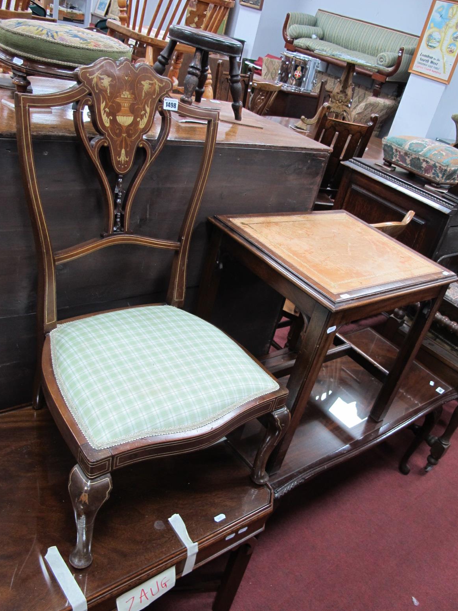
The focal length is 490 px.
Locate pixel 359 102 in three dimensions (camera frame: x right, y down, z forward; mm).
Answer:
(2077, -3235, 7837)

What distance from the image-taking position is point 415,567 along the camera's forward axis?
62.6 inches

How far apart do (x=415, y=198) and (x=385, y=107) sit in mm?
5138

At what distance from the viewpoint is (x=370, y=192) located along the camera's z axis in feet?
9.07

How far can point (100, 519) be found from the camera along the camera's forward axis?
108 cm

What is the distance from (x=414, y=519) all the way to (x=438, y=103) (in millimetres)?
5459

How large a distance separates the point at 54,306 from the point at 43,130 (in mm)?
380

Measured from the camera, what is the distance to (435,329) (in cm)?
211

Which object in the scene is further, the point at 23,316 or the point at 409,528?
the point at 409,528

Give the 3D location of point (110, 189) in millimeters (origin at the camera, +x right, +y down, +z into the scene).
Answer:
(-277, -270, 1153)

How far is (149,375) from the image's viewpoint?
3.31ft

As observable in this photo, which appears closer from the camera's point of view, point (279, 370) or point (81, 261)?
point (81, 261)

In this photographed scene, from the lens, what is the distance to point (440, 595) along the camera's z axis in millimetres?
1522

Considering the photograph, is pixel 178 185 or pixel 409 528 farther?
pixel 409 528

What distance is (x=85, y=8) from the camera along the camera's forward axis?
13.8ft

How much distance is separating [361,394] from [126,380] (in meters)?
1.13

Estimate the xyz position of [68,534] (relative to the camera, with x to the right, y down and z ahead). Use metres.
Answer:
(-0.33, 0.47, 1.02)

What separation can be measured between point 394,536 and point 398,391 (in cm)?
49

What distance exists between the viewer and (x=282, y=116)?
4653mm

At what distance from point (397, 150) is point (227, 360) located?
6.72 feet

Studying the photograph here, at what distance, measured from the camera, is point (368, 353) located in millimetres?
2004

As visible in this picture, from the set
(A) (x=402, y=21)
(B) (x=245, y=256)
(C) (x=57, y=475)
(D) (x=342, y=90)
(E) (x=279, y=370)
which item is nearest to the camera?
(C) (x=57, y=475)

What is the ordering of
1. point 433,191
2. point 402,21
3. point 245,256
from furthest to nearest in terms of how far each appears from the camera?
1. point 402,21
2. point 433,191
3. point 245,256
